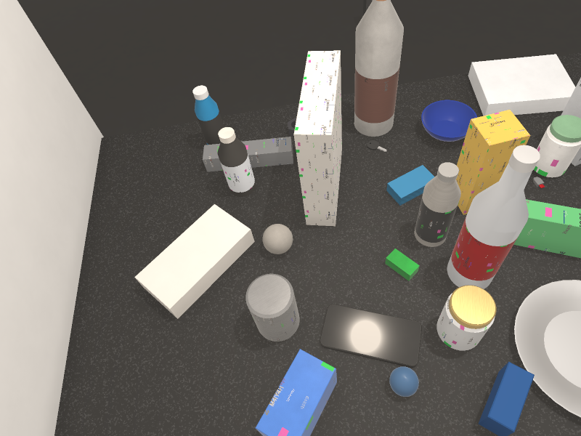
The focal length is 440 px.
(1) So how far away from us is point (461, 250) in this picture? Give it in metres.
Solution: About 0.691 m.
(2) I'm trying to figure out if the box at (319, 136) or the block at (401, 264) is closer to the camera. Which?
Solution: The box.
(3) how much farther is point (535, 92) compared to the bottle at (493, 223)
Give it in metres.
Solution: About 0.351 m.
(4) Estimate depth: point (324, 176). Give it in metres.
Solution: About 0.737 m.
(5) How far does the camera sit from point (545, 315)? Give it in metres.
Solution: About 0.707 m.
